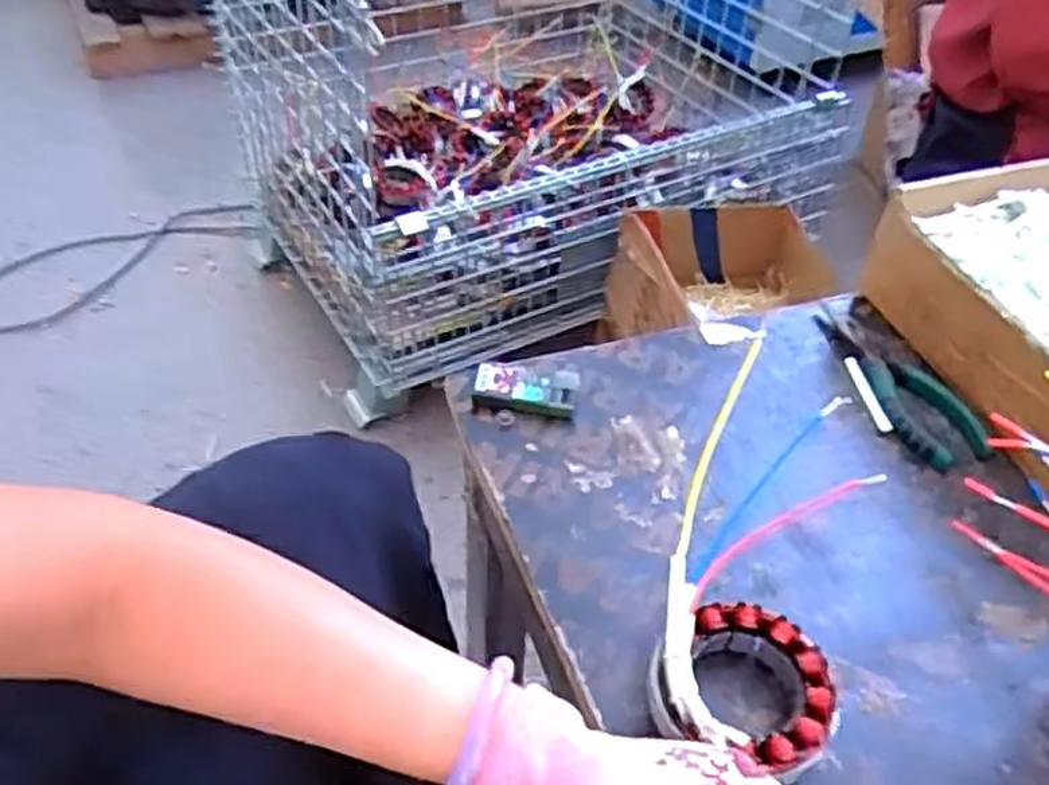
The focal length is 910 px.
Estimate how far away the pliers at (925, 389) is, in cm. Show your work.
Edges: (837, 319), (976, 458)
True span across the view ≈ 13.7 cm
Span in the image = √((976 − 837)² + (458 − 319)²) = 197 px
Depth = focal length × true span / span in the image = 910 × 13.7 / 197 = 63.3 cm
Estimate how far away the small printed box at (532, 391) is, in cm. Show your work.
Edges: (473, 383), (573, 397)
True span across the view ≈ 6.7 cm
Span in the image = √((573 − 473)² + (397 − 383)²) = 101 px
Depth = focal length × true span / span in the image = 910 × 6.7 / 101 = 60.4 cm
